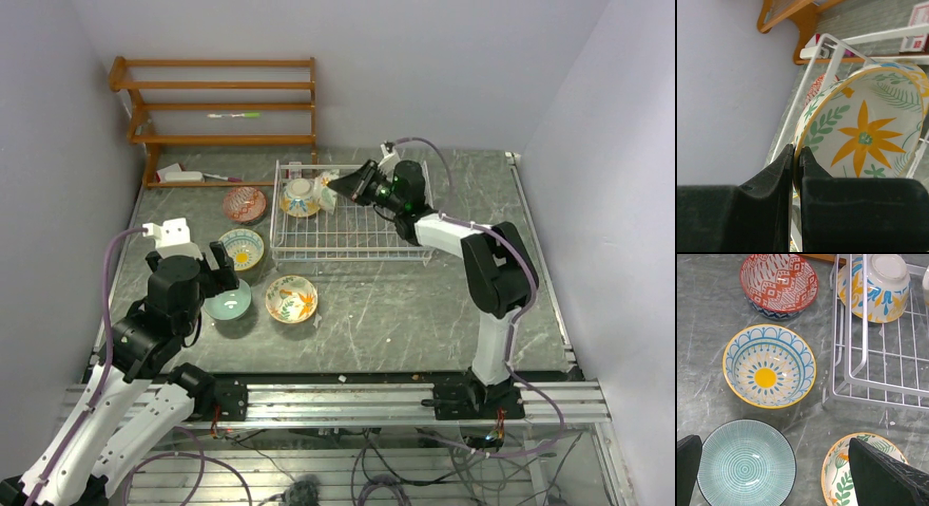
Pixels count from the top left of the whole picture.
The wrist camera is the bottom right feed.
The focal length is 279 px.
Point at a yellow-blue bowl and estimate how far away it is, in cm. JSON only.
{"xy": [769, 365], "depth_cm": 41.2}
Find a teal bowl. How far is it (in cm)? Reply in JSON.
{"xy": [746, 468], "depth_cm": 35.7}
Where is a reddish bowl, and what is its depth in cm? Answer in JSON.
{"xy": [778, 281], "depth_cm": 45.6}
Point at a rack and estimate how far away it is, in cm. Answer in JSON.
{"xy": [905, 388], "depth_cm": 32.1}
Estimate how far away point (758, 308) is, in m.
0.403
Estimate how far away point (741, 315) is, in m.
0.444
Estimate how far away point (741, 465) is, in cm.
35.6
